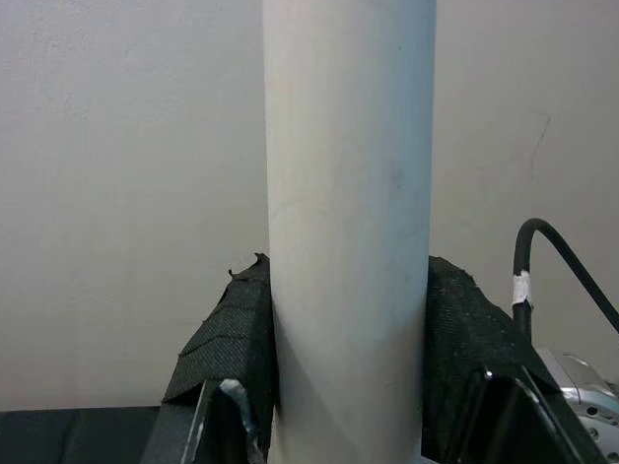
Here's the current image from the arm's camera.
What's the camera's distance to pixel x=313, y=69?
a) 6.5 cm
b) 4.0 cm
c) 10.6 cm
a
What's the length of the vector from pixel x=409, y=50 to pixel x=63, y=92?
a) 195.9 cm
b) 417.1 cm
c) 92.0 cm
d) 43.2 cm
d
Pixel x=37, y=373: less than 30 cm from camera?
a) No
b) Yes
a
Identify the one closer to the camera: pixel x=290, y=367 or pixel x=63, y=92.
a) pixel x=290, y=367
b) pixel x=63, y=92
a
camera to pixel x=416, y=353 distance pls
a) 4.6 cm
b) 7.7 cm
b
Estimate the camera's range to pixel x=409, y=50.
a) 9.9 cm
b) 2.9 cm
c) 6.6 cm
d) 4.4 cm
c
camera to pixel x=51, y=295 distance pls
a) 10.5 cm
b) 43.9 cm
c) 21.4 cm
b
